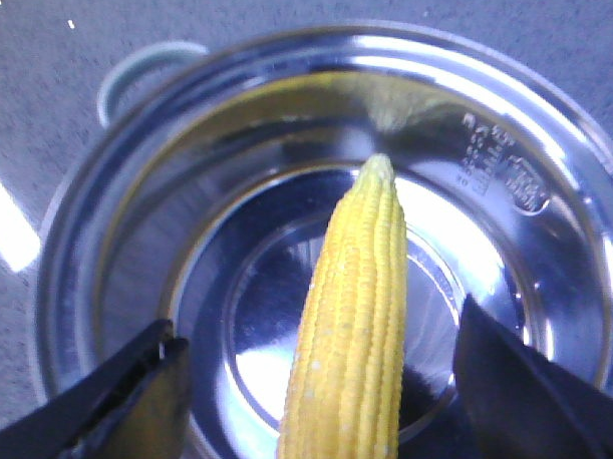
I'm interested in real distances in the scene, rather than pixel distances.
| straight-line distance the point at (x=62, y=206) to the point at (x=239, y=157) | 9.2 centimeters. |
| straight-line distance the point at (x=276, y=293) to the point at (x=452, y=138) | 13.1 centimeters. |
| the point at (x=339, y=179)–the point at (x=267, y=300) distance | 8.3 centimeters. |
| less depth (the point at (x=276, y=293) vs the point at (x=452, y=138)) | The point at (x=452, y=138). |
